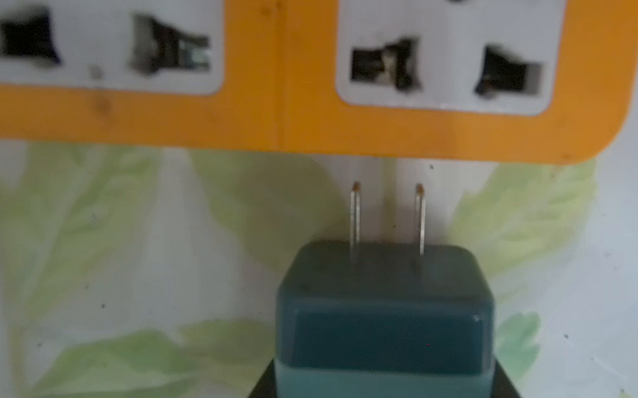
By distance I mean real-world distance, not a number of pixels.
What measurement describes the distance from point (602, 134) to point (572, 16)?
19 millimetres

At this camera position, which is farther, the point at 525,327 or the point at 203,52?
the point at 525,327

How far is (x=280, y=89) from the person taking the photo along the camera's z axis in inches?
2.30

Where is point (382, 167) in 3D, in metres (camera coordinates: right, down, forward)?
(0.016, -0.007, 0.093)

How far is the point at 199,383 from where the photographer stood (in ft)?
0.367

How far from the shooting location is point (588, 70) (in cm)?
5.5

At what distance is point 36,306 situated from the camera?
10.6 cm

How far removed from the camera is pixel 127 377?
112 mm

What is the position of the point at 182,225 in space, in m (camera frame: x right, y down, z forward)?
(-0.030, 0.005, 0.099)

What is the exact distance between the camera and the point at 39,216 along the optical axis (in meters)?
0.099

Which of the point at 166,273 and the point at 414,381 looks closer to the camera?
the point at 414,381

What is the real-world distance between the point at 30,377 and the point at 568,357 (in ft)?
0.451

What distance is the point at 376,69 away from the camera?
0.058 m

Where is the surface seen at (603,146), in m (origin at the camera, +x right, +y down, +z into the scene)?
(0.047, -0.008, 0.059)

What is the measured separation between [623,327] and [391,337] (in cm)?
7.9

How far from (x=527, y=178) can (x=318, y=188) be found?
5.2cm

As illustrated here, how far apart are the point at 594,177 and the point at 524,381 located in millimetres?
58

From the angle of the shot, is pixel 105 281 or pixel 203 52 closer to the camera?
pixel 203 52

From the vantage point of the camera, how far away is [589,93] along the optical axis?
56mm

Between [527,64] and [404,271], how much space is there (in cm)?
4.6

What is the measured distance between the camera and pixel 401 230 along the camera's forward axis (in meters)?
0.097
